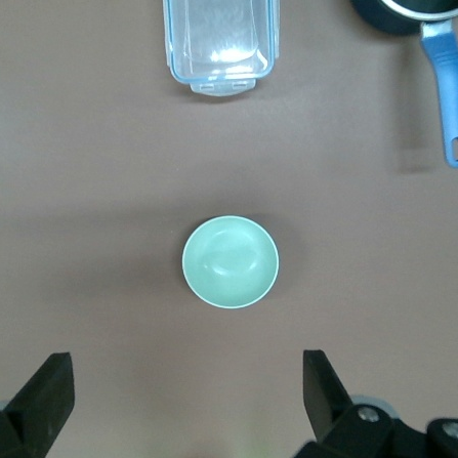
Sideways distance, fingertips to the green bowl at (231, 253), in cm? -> Right: 3.9 cm.
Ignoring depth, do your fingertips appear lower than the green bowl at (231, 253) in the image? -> Yes.
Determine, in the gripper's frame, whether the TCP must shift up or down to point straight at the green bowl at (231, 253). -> Down.
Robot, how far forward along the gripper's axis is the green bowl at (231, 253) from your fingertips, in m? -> 0.432 m.
